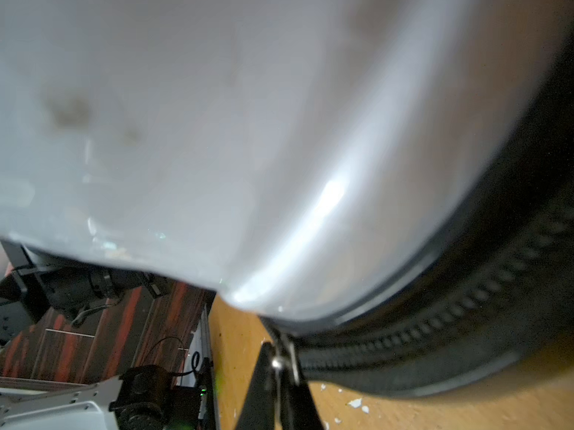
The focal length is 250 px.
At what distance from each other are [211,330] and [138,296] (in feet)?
0.891

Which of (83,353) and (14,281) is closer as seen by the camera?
(14,281)

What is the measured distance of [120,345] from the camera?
701mm

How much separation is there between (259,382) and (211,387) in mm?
509

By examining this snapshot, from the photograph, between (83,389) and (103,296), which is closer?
(103,296)

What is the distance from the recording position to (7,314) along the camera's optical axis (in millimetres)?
269

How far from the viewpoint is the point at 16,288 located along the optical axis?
0.267 metres

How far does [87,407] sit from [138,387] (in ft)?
0.242

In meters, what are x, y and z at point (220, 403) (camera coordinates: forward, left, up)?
(0.420, 0.115, -0.301)

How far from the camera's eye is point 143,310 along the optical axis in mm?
704

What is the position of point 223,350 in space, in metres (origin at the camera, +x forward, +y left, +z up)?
(0.487, 0.127, -0.249)

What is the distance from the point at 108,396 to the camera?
1.244 feet

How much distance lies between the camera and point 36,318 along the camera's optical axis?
0.919 feet

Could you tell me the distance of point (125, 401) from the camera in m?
0.375

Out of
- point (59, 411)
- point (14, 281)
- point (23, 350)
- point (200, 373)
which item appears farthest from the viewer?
point (23, 350)

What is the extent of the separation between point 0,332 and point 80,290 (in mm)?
104

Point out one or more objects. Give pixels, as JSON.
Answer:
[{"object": "zipper track", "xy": [451, 312]}]

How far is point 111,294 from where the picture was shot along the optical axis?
0.299m
